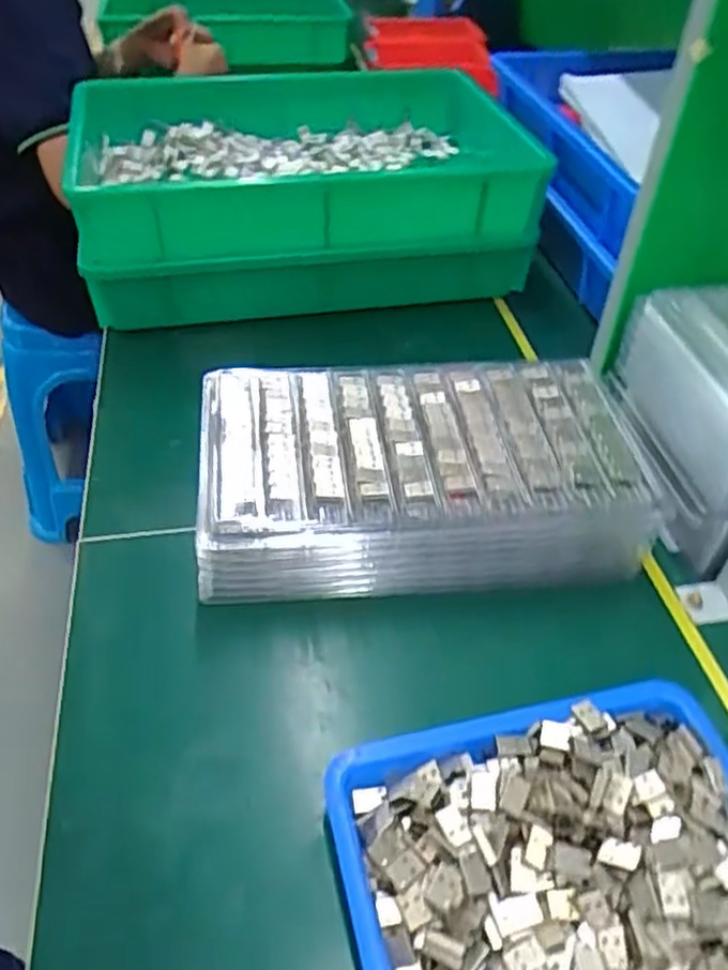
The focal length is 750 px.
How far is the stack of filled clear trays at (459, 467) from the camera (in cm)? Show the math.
Edges: (196, 496), (657, 484)
Physical size ≈ 33.0 cm
Apparent size = √((657 − 196)² + (496 − 484)²) = 461 px
Depth = focal length × physical size ÷ apparent size = 750 × 33.0 ÷ 461 = 53.7 cm
